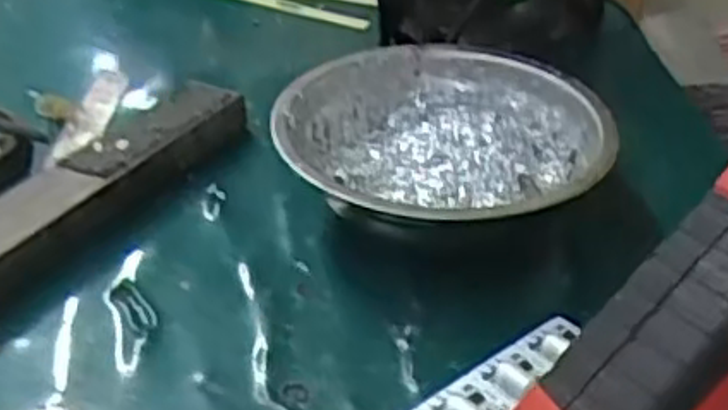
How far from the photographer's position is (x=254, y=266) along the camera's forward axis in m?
0.382

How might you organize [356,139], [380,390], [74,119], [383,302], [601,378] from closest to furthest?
1. [601,378]
2. [380,390]
3. [383,302]
4. [356,139]
5. [74,119]

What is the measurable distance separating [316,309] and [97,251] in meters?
0.087

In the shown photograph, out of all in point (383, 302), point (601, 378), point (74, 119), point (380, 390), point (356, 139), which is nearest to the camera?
point (601, 378)

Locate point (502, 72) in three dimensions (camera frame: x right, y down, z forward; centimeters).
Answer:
(6.0, -5.8, 43.8)

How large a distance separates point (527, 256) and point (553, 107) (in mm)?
69

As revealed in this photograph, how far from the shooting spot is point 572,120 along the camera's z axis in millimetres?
412

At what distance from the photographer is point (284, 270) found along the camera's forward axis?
0.380 m

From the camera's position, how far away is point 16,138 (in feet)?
1.454

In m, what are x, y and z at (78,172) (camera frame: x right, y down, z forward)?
(-0.110, -0.012, 0.405)

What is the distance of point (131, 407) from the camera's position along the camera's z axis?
1.057ft

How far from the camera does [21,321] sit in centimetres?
35.6

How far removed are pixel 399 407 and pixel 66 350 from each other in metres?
0.113

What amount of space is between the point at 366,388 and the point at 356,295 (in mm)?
49

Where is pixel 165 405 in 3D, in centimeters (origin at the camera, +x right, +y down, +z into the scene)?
(-6.2, 6.4, 32.2)

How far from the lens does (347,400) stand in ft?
1.055

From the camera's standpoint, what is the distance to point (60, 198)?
15.24 inches

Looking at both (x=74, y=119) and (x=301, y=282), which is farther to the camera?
(x=74, y=119)

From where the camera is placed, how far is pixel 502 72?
0.438 meters

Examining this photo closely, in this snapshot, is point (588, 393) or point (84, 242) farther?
point (84, 242)

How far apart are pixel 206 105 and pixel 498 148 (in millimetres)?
132

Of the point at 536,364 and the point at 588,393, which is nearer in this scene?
the point at 588,393

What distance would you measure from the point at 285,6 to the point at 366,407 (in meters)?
0.339
